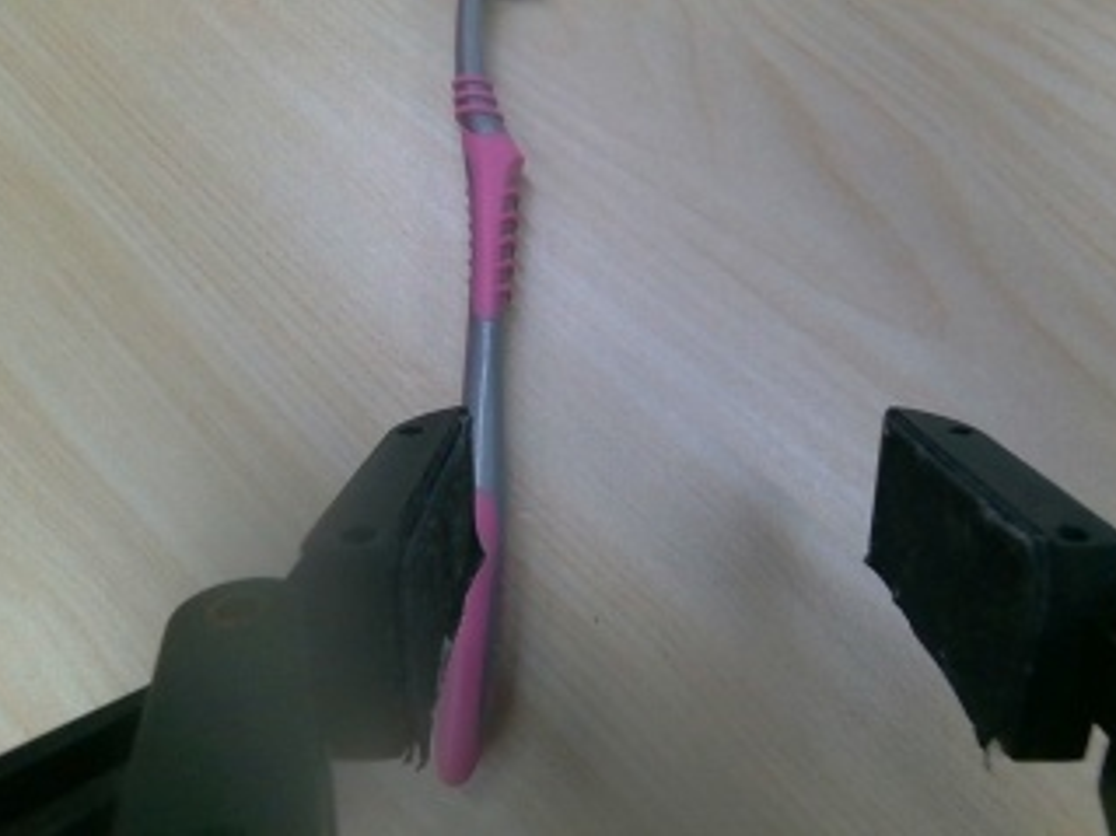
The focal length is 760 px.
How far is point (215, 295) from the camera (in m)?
0.15
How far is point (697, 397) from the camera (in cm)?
14.6
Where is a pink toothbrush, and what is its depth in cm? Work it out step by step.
Pixel: (491, 155)
Opposite edges: (467, 778), (488, 79)
Span in pixels = √((488 - 467)² + (778 - 79)²) = 699 px
Actual span ≈ 13.5 cm
Distance from the camera = focal length · actual span / span in pixels = 760 · 13.5 / 699 = 14.7 cm
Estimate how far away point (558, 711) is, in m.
0.14
